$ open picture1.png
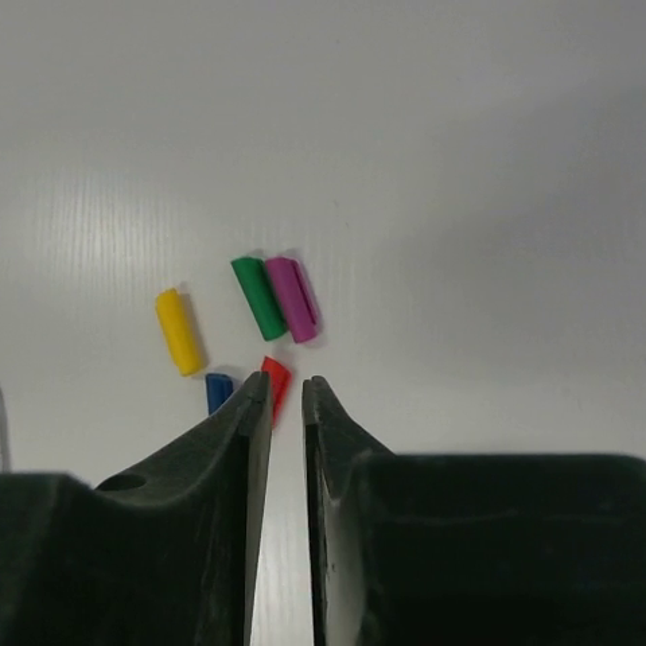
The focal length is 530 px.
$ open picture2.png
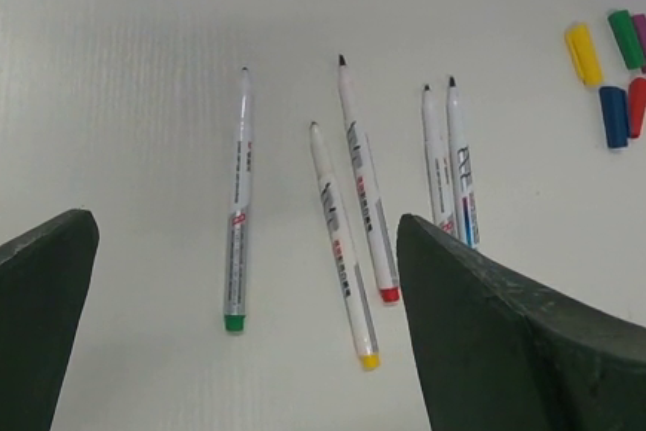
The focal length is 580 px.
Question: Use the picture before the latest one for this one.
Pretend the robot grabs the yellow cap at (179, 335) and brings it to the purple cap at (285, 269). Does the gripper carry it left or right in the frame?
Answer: Right.

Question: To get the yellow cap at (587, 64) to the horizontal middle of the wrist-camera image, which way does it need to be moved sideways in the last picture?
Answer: Left.

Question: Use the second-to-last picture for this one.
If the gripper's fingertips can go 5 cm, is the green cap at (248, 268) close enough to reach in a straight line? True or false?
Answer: False.

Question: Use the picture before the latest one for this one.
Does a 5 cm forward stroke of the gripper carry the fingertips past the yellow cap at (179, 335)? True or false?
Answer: False.

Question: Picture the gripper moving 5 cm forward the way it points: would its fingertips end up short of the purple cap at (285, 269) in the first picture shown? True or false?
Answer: True.

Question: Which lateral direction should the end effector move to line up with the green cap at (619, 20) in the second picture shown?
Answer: Right.

